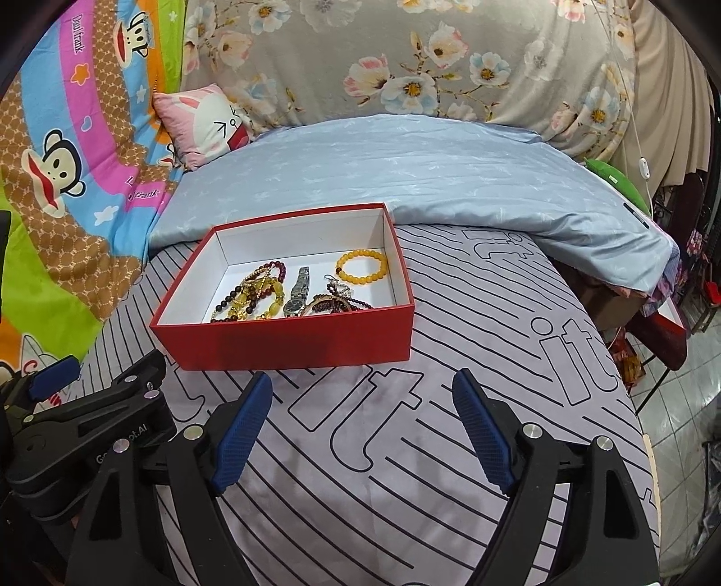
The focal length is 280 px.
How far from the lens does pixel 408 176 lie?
483 millimetres

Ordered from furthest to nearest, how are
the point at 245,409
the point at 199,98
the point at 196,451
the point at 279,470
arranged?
the point at 199,98, the point at 279,470, the point at 245,409, the point at 196,451

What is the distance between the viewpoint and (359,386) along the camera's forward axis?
22.1 centimetres

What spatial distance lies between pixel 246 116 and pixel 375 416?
121.2 centimetres

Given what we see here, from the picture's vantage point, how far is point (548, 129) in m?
0.781

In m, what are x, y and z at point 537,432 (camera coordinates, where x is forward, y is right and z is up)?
(0.063, 0.051, -0.037)

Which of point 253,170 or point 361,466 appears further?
point 253,170

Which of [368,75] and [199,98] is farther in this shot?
[368,75]

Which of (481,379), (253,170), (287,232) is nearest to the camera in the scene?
(481,379)

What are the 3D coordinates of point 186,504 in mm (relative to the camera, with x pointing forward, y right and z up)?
(41, -40, -45)

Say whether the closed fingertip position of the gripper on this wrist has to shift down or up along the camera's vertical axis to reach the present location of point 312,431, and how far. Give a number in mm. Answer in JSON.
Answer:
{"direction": "down", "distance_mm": 61}

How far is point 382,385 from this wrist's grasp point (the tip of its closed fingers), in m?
0.097

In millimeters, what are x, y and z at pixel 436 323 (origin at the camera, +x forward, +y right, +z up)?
(262, 72, -19)

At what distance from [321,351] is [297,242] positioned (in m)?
0.182

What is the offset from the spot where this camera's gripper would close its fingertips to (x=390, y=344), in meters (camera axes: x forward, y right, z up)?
(0.089, 0.022, 0.004)

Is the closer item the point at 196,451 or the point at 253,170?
the point at 196,451

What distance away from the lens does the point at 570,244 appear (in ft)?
1.239

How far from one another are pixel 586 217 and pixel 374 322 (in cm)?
45.9

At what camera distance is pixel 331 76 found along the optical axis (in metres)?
0.798

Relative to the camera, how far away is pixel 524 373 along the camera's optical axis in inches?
8.29

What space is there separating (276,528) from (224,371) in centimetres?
15.1

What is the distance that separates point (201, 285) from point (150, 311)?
10.9 centimetres

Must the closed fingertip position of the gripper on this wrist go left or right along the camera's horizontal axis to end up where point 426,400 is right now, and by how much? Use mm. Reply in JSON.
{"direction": "right", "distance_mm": 50}

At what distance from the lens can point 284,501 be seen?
0.154 m

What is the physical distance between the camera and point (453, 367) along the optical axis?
8.86 inches

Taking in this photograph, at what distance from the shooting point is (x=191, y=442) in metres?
0.062

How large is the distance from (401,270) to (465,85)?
1044 millimetres
